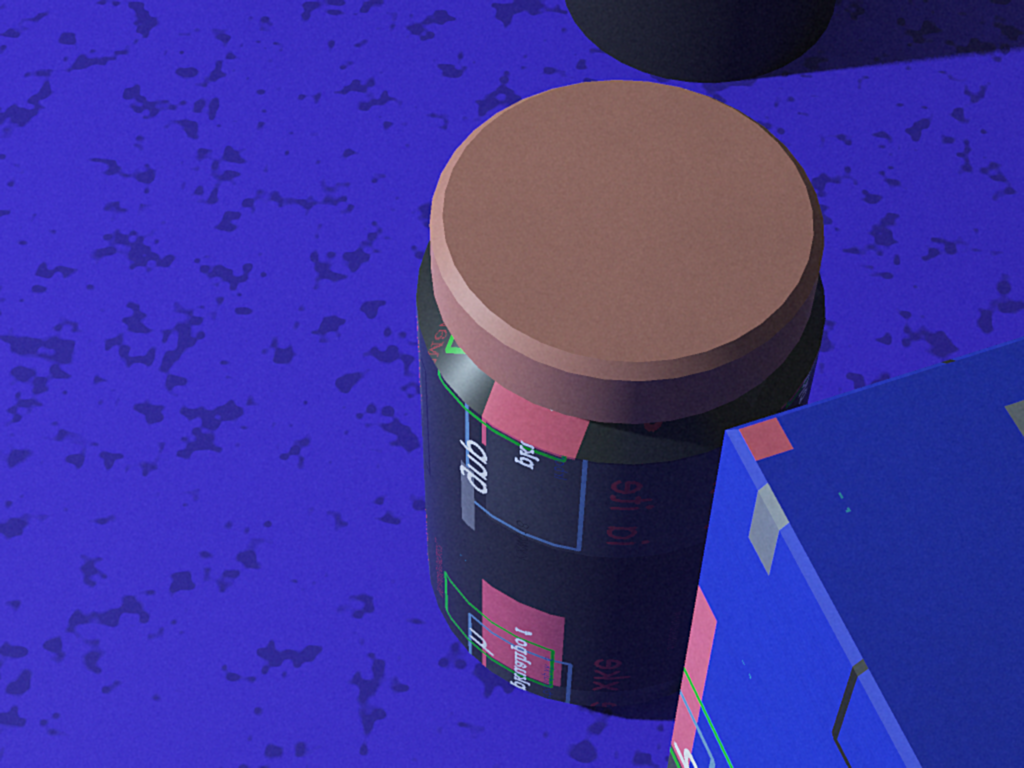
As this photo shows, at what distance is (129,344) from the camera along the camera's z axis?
16.74 inches

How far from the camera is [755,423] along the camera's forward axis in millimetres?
170

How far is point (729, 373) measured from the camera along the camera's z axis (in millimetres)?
295

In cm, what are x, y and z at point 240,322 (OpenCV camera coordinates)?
(-5.9, -1.3, 42.9)

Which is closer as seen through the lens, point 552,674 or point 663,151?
point 663,151

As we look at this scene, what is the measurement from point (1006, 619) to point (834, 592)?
0.045 ft

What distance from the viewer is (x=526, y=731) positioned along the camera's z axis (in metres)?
0.37

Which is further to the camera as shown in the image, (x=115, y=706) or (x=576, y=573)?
(x=115, y=706)

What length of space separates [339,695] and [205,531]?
0.153 feet

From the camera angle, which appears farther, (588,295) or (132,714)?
(132,714)

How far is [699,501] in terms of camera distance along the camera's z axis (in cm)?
31.6

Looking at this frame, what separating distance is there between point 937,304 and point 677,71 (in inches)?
3.42

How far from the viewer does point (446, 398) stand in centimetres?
31.5

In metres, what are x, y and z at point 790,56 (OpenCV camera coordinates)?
(0.067, -0.079, 0.475)

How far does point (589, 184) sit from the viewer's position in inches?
12.19

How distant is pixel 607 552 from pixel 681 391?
4.2 centimetres

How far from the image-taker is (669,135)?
1.037 ft
